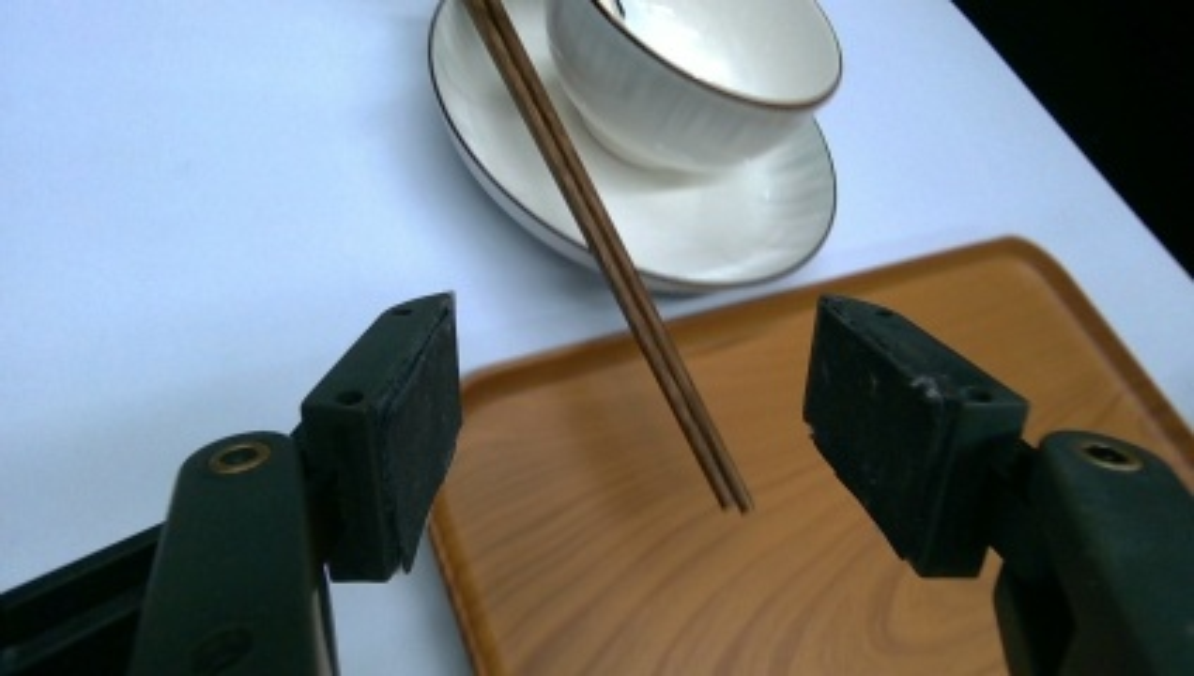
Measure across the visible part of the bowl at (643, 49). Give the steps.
Physical size ≈ 10.0 cm
Opposite edges: (561, 85), (837, 85)
Size in pixels = 837 − 561 = 276 px
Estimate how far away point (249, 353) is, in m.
0.171
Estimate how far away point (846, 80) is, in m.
0.383
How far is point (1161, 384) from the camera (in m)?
0.359
